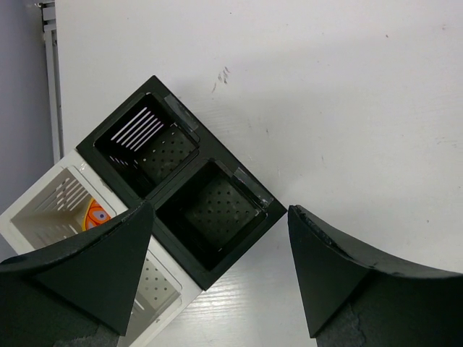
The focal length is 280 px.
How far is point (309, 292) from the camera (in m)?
0.111
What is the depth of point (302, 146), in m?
0.398
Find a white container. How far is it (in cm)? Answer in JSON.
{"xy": [47, 216], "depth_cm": 31.8}
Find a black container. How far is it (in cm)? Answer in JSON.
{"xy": [152, 151], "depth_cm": 38.0}
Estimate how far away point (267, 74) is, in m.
0.410
